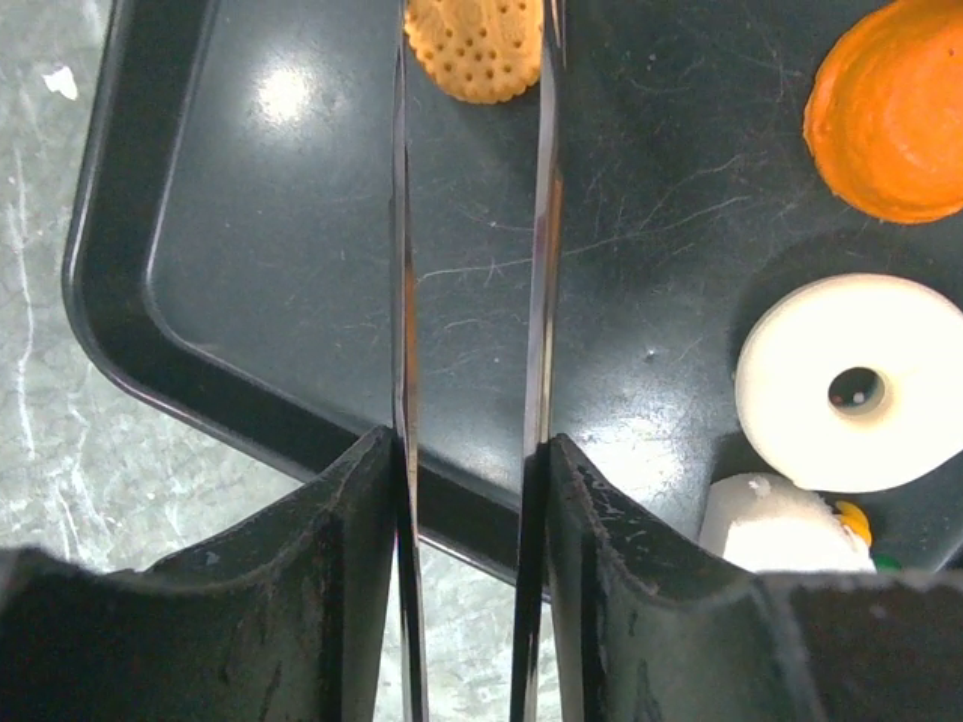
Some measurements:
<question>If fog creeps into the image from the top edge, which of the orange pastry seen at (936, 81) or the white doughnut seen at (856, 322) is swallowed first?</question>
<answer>the orange pastry</answer>
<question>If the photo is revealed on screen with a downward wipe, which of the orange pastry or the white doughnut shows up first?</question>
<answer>the orange pastry</answer>
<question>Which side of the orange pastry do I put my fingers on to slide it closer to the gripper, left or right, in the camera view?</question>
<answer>right</answer>
